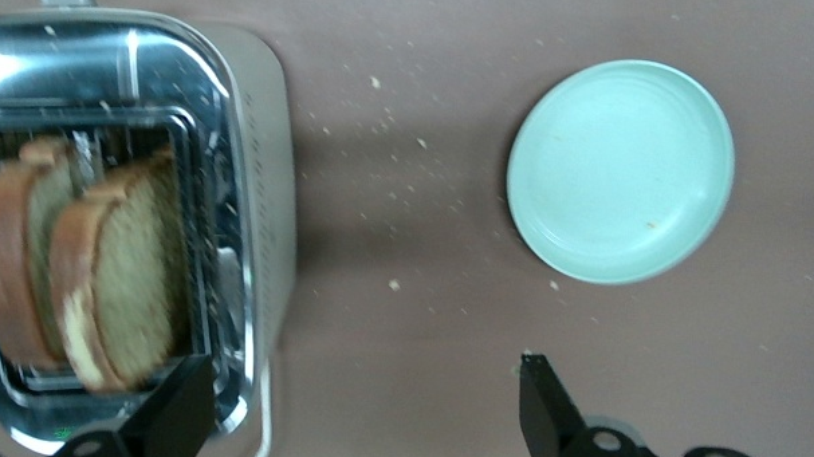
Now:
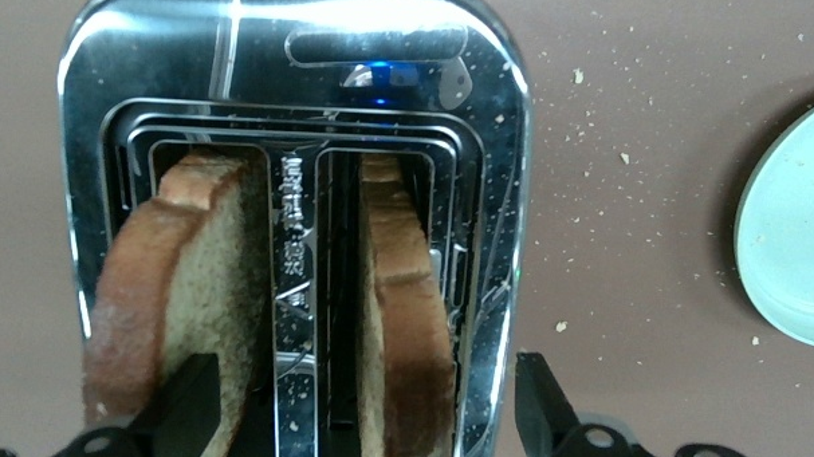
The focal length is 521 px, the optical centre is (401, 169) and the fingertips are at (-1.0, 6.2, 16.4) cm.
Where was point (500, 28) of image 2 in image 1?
[202, 47]
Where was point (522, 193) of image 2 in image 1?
[235, 147]
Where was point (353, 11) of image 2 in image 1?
[104, 42]
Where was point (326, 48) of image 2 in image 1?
[89, 65]
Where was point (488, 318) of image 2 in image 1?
[227, 234]
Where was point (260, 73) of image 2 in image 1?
[52, 81]
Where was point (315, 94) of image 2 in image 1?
[87, 92]
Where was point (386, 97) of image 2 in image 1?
[131, 92]
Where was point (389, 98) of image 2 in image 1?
[133, 92]
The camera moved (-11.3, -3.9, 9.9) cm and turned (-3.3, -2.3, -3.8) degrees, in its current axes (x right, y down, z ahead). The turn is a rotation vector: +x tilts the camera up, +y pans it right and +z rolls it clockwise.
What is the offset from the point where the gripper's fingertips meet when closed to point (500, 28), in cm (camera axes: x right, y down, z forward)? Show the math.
In image 1: (202, 47)
Lens distortion: small
Corrected for the turn = (202, 47) rotated by (3.3, 2.3, 3.8) degrees = (232, 5)
Parallax in x = 232 - 500 = -268 px
Pixels from centre = 232 - 401 = -169 px
Depth = (focal length × move right - pixels from centre × move ahead) / parallax = (521 × (-11.3) - (-169) × 9.9) / (-268) = (-5887.3 - (-1673.1)) / (-268) = -4214.2 / (-268) = 15.7 cm
Right of the camera = (x - centre x) × depth / focal length = (500 - 401) × 15.7 / 521 = 3.0 cm
Down from the camera = (y - centre y) × depth / focal length = (28 - 169) × 15.7 / 521 = -4.2 cm
From the fingertips = (right, down, depth) - fingertips = (3.0, -4.2, 15.7) - (-1.0, 6.2, 16.4) = (4.0, -10.4, -0.7) cm
If I closed now, would that point be between the fingertips? no
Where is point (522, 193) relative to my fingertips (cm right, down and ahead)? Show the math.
In image 1: (235, 147)
Lens distortion: small
Corrected for the turn = (235, 147) rotated by (3.3, 2.3, 3.8) degrees = (260, 107)
Parallax in x = 260 - 522 = -262 px
Pixels from centre = 260 - 401 = -141 px
Depth = (focal length × move right - pixels from centre × move ahead) / parallax = (521 × (-11.3) - (-141) × 9.9) / (-262) = (-5887.3 - (-1395.9)) / (-262) = -4491.4 / (-262) = 17.1 cm
Right of the camera = (x - centre x) × depth / focal length = (522 - 401) × 17.1 / 521 = 4.0 cm
Down from the camera = (y - centre y) × depth / focal length = (193 - 169) × 17.1 / 521 = 0.8 cm
From the fingertips = (right, down, depth) - fingertips = (4.0, 0.8, 17.1) - (-1.0, 6.2, 16.4) = (5.0, -5.4, 0.7) cm
If I closed now, would that point be between the fingertips? no
